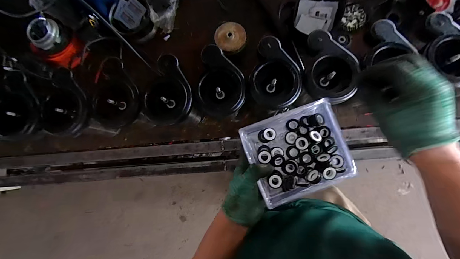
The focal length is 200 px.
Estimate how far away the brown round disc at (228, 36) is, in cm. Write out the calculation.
Opposite edges: (214, 37), (246, 37)
Real size: about 9.6 cm
Size in pixels = 246 - 214 = 32 px
Depth = focal length * real size / size in pixels = 200 * 9.6 / 32 = 60.0 cm
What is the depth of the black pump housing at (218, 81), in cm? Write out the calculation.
Opposite edges: (215, 44), (214, 117)
Real size: about 17.9 cm
Size in pixels = sqrt((215 - 214)^2 + (117 - 44)^2) = 73 px
Depth = focal length * real size / size in pixels = 200 * 17.9 / 73 = 49.0 cm
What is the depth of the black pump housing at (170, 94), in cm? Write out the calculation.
Opposite edges: (168, 54), (168, 125)
Real size: about 17.9 cm
Size in pixels = 125 - 54 = 71 px
Depth = focal length * real size / size in pixels = 200 * 17.9 / 71 = 50.4 cm
